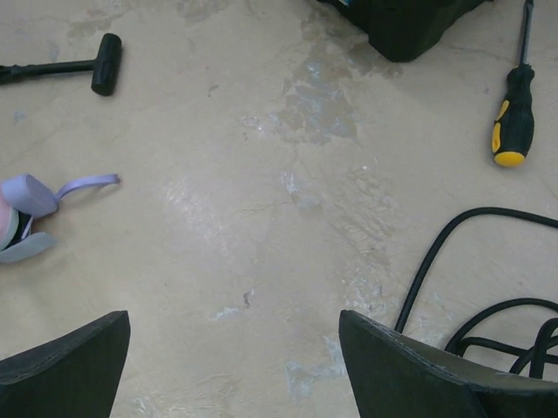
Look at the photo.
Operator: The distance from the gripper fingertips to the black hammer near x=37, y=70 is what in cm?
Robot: roughly 42.8 centimetres
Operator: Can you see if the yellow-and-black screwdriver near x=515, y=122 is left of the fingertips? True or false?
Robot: false
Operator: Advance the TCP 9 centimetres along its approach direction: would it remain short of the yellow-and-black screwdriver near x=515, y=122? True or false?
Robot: true
